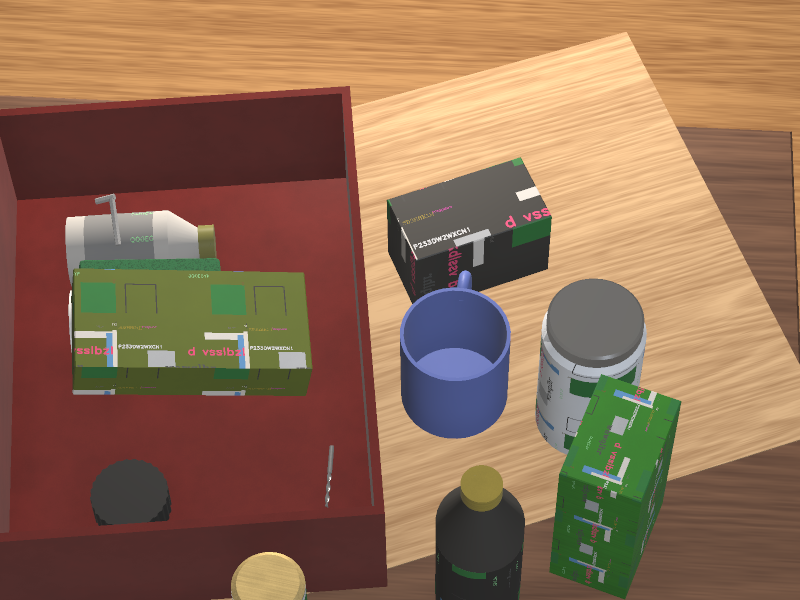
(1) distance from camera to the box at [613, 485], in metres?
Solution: Approx. 1.57 m.
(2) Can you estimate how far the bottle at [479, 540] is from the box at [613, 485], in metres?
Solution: Approx. 0.10 m.
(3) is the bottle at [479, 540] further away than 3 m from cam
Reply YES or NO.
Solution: NO.
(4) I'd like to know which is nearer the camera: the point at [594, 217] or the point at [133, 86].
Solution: The point at [594, 217].
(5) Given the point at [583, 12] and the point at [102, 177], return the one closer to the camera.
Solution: The point at [102, 177].
